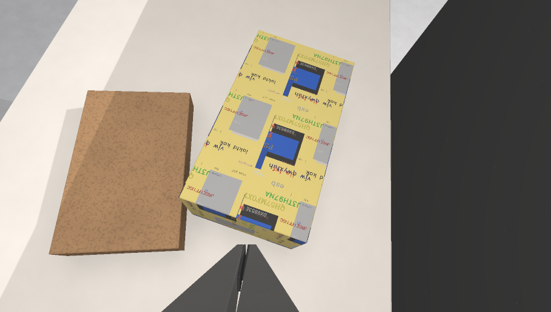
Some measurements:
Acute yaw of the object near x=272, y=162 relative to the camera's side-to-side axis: 72°
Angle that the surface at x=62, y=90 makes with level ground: 0°
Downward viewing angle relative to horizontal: 67°
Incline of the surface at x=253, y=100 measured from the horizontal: 0°
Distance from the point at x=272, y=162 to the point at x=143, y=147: 17.5 centimeters
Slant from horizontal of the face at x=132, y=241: 0°
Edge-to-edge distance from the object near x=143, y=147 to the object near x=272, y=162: 0.7 centimeters
